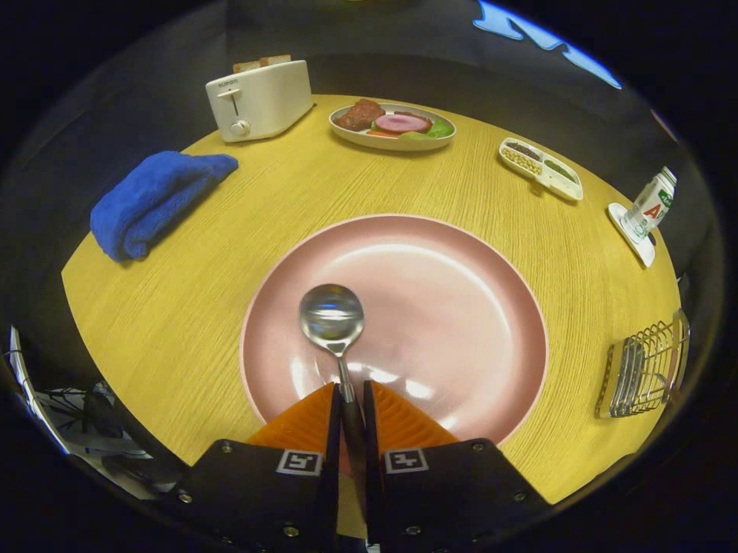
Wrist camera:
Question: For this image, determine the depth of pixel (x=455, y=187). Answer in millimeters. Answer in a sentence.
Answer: The range from the camera to pixel (x=455, y=187) is 260 mm.

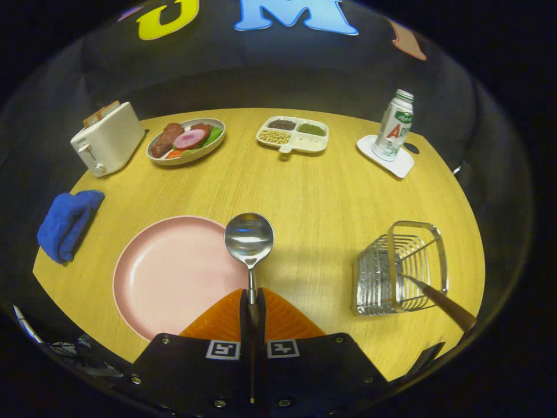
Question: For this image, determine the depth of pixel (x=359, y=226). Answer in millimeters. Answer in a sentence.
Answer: The range from the camera to pixel (x=359, y=226) is 267 mm.

